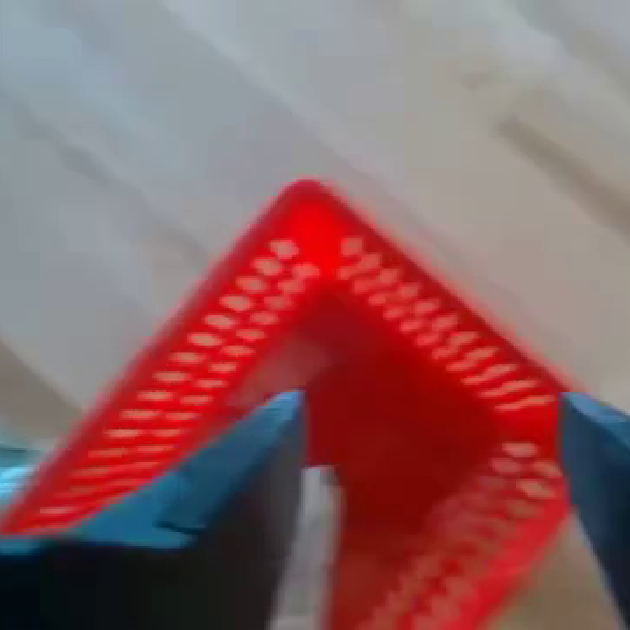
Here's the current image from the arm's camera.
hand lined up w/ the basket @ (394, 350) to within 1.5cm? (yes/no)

no

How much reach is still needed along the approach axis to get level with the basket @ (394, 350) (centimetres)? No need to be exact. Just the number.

9

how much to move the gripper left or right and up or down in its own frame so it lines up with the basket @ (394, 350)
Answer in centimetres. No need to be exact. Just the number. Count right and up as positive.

[-1, -3]

